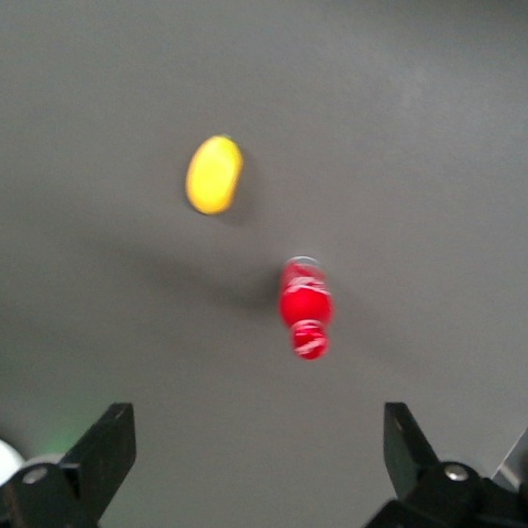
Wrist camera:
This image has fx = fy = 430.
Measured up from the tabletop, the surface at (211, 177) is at 40 mm.
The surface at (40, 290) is 0 mm above the tabletop.
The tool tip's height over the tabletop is 347 mm.
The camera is 481 mm above the tabletop.
